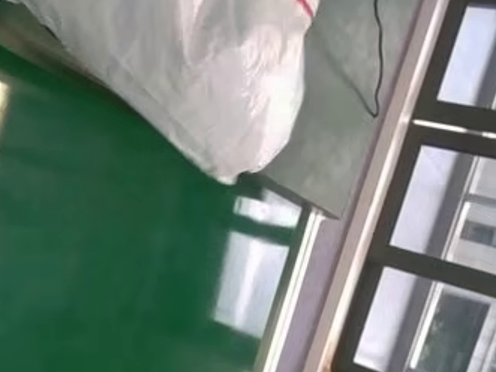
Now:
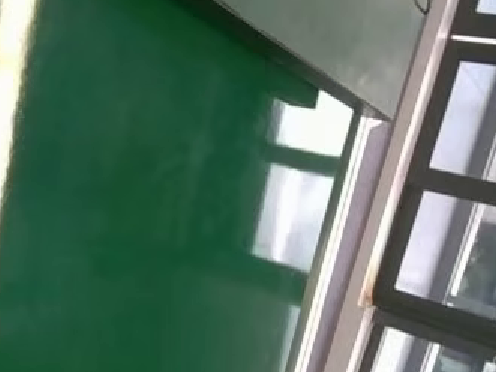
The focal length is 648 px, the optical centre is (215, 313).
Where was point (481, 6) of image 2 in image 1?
[442, 94]
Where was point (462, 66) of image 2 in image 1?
[423, 149]
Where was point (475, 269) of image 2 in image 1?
[435, 341]
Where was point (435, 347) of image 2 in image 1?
out of view
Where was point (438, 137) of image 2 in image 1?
[400, 212]
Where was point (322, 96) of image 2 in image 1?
[270, 193]
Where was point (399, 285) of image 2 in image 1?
[358, 358]
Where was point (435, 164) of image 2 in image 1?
[396, 239]
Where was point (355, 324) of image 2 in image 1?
out of view
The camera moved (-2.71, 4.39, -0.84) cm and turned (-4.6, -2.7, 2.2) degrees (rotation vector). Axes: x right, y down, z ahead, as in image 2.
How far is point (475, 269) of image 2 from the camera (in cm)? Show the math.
In image 1: (435, 341)
Lens distortion: small
Without the rotation = (435, 341) rotated by (4.6, 2.7, -2.2) degrees = (470, 280)
Shift in y = 280 − 269 = 11 px
Pixels from centre = 280 − 313 = -33 px
Depth = (focal length × move down − pixels from centre × move ahead) ÷ shift = (648 × 4.39 − (-33) × (-0.84)) ÷ 11 = (2844.72 − 27.72) ÷ 11 = 2817 ÷ 11 = 256.1 cm
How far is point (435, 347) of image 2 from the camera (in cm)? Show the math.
In image 1: out of view, so can't triangulate
Estimated depth ≈ 257.5 cm
